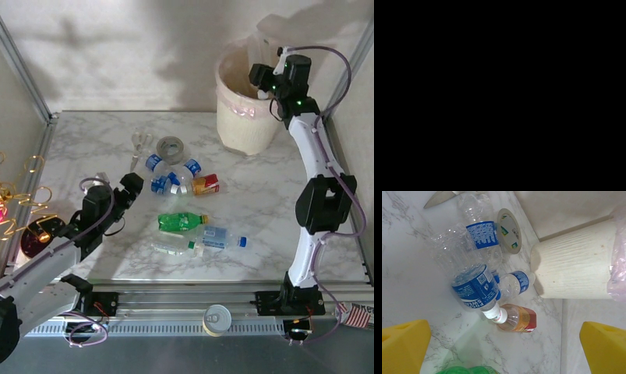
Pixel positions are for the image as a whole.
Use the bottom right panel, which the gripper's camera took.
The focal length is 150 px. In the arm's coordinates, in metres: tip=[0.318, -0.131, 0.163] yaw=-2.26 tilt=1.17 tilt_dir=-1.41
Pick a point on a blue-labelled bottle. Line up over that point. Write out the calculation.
Blue-labelled bottle: at (475, 286)
Spot straight below the gripper: (398, 322)
Error right in the picture ≈ 0.069 m
Error up in the picture ≈ 0.050 m
Picture right, in the arm's axes = (cos(yaw), sin(yaw)) = (cos(-2.26), sin(-2.26)) = (-0.636, -0.772)
Picture up, in the arm's axes = (-sin(yaw), cos(yaw)) = (0.772, -0.636)
Move = error right * picture right + error up * picture up = 0.069 * (-0.636, -0.772) + 0.050 * (0.772, -0.636) = (-0.005, -0.085) m
Goal = tip + move = (0.318, -0.131) + (-0.005, -0.085) = (0.313, -0.216) m
Distance to move = sqrt((-0.005)^2 + (-0.085)^2) = 0.085 m
Already lined up (within 0.02 m)? 0.085 >= 0.02, so no
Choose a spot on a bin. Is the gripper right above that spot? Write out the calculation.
Bin: at (572, 267)
Spot straight below the gripper: (398, 322)
Error right in the picture ≈ 0.368 m
Error up in the picture ≈ 0.154 m
Picture right, in the arm's axes = (cos(yaw), sin(yaw)) = (cos(-2.26), sin(-2.26)) = (-0.636, -0.772)
Picture up, in the arm's axes = (-sin(yaw), cos(yaw)) = (0.772, -0.636)
Move = error right * picture right + error up * picture up = 0.368 * (-0.636, -0.772) + 0.154 * (0.772, -0.636) = (-0.115, -0.382) m
Goal = tip + move = (0.318, -0.131) + (-0.115, -0.382) = (0.203, -0.513) m
Distance to move = sqrt((-0.115)^2 + (-0.382)^2) = 0.399 m
Lined up (within 0.02 m)? 0.399 >= 0.02, so no
